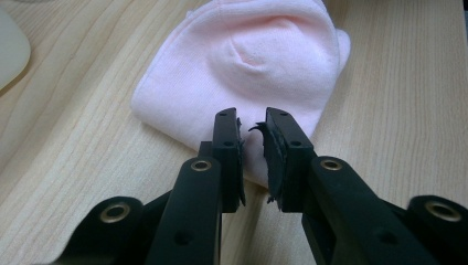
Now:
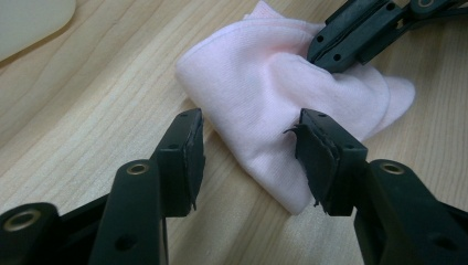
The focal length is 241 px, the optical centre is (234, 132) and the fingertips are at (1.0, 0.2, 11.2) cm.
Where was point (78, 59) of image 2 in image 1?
[42, 99]
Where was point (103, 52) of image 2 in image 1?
[64, 88]
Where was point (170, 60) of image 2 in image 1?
[129, 83]
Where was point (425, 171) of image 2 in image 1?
[382, 143]
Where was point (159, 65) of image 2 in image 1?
[119, 90]
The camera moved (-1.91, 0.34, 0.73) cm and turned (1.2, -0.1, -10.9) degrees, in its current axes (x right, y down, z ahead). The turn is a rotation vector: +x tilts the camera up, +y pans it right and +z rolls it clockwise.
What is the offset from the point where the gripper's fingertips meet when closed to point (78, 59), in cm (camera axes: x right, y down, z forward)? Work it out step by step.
Match in image 1: (42, 99)
Lens distortion: small
With the camera's turn undone = (42, 99) rotated by (-1.2, 0.1, 10.9) degrees = (53, 69)
Parallax in x = 53 − 78 = -25 px
Pixels from centre = 53 − 234 = -181 px
Depth = (focal length × move right − pixels from centre × move ahead) ÷ parallax = (241 × (-1.91) − (-181) × 0.73) ÷ (-25) = (-460.31 − (-132.13)) ÷ (-25) = -328.18 ÷ (-25) = 13.1 cm
Right of the camera ≈ -8.6 cm
Down from the camera ≈ -4.1 cm
From the fingertips = (right, down, depth) − fingertips = (-8.6, -4.1, 13.1) − (1.0, 0.2, 11.2) = (-9.6, -4.3, 1.9) cm
Between the fingers? no
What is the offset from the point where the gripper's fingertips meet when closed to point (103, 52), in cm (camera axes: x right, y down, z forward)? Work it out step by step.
Match in image 1: (64, 88)
Lens distortion: small
With the camera's turn undone = (64, 88) rotated by (-1.2, 0.1, 10.9) degrees = (76, 62)
Parallax in x = 76 − 103 = -27 px
Pixels from centre = 76 − 234 = -158 px
Depth = (focal length × move right − pixels from centre × move ahead) ÷ parallax = (241 × (-1.91) − (-158) × 0.73) ÷ (-27) = (-460.31 − (-115.34)) ÷ (-27) = -344.97 ÷ (-27) = 12.8 cm
Right of the camera = (x − centre x) × depth ÷ focal length = (103 − 234) × 12.8 ÷ 241 = -7.0 cm
Down from the camera = (y − centre y) × depth ÷ focal length = (52 − 132) × 12.8 ÷ 241 = -4.2 cm
From the fingertips = (right, down, depth) − fingertips = (-7.0, -4.2, 12.8) − (1.0, 0.2, 11.2) = (-8.0, -4.4, 1.6) cm
Between the fingers? no
